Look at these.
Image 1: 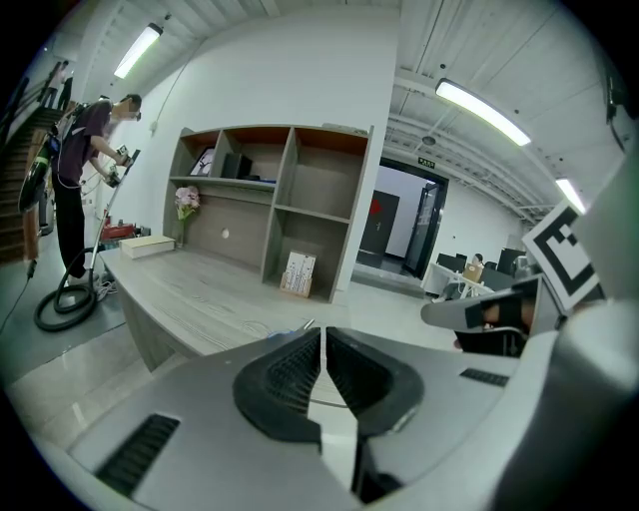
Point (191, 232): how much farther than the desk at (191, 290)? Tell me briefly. Close to 0.321 meters.
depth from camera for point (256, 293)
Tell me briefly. Roughly 0.433 meters.
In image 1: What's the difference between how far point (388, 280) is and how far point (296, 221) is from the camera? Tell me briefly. That's about 2.338 meters.
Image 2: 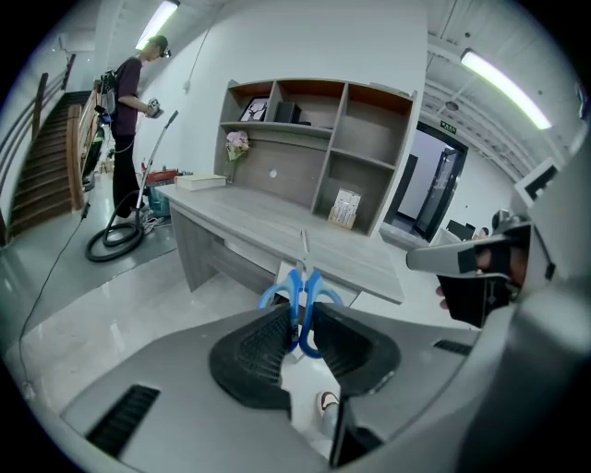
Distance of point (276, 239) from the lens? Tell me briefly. Estimated at 0.335 meters.
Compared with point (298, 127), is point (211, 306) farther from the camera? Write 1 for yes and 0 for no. 1
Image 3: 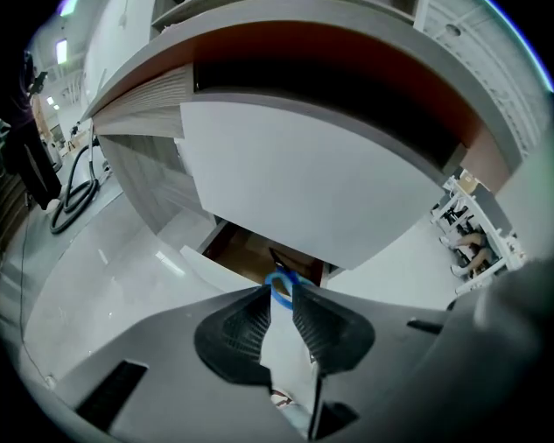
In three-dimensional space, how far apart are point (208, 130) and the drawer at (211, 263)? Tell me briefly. Looks like 0.133 meters.
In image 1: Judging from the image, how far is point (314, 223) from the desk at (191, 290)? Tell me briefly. I get 0.474 meters.
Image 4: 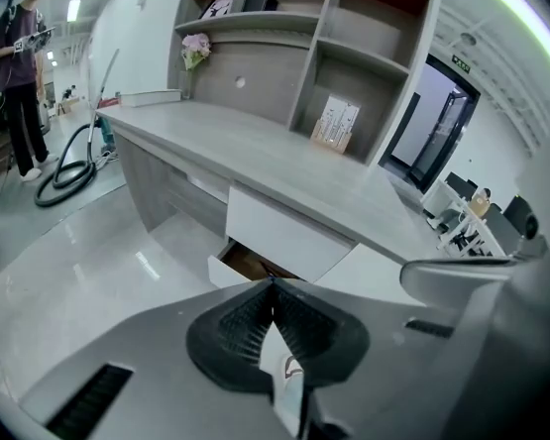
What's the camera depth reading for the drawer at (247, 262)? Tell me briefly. That's 0.389 meters.
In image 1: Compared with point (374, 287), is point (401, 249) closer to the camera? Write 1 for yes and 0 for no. 0
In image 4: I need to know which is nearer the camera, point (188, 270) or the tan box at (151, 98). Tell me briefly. The tan box at (151, 98) is the nearer one.
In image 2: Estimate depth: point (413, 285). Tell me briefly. I'd say 1.499 meters.
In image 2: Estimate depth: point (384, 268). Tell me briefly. Approximately 0.333 meters.
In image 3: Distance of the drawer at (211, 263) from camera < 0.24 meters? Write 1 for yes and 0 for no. 1
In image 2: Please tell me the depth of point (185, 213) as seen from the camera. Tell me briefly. Its depth is about 0.472 meters.
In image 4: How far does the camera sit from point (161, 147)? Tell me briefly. I'd say 0.254 meters.
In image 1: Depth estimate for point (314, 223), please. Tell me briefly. Roughly 0.586 meters from the viewpoint.
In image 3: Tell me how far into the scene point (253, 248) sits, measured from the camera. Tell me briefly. Point (253, 248) sits about 0.252 meters away.
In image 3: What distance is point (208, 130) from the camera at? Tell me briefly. Its depth is about 0.078 meters.
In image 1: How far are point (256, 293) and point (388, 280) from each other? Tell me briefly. It comes to 2.974 meters.
